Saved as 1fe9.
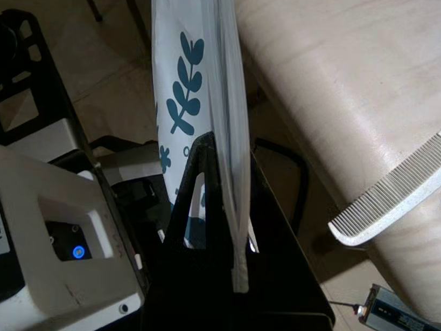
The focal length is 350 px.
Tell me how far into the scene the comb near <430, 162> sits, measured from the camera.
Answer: 254 millimeters
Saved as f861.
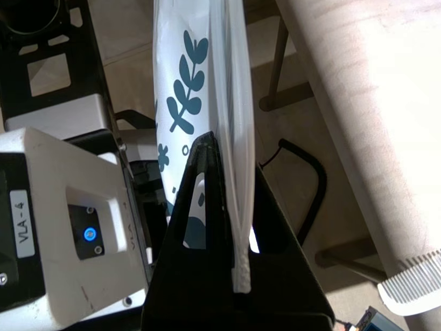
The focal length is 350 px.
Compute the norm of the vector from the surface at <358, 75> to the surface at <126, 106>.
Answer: 956 millimeters
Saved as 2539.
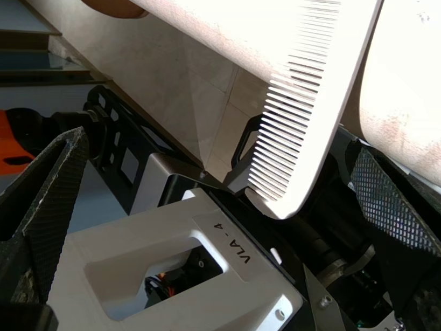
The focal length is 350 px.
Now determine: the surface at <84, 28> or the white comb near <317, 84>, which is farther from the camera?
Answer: The surface at <84, 28>
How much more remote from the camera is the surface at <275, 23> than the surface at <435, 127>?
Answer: 23 millimeters
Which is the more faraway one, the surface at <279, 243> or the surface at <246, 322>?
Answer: The surface at <279, 243>
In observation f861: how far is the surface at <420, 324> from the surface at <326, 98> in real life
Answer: 178 millimeters
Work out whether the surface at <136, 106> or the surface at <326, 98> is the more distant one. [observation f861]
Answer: The surface at <136, 106>
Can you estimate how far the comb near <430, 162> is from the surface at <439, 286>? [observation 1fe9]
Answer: 83 millimeters
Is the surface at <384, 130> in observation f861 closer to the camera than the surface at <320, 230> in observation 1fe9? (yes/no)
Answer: Yes
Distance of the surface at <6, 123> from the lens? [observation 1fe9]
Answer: 524 millimeters
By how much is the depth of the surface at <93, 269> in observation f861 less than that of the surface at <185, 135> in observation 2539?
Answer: 1122 millimeters
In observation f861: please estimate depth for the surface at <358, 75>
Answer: 266 millimeters
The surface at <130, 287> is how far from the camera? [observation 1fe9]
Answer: 416 millimeters
